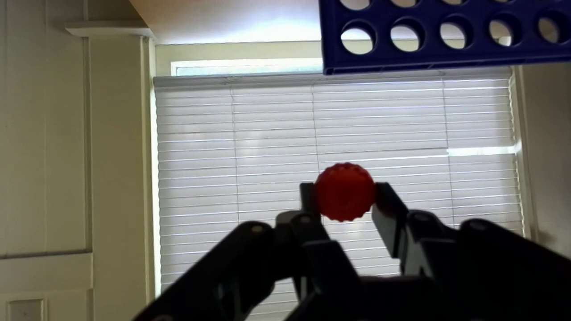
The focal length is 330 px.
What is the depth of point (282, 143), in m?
0.777
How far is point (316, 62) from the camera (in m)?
0.833
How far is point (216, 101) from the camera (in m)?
0.770
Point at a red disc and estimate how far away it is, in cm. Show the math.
Pixel: (344, 184)
Edge pixels: (342, 163), (348, 220)
Span in the image = √((348 − 342)² + (220 − 163)²) = 57 px
True span ≈ 2.9 cm
Depth = focal length × true span ÷ span in the image = 330 × 2.9 ÷ 57 = 16.8 cm
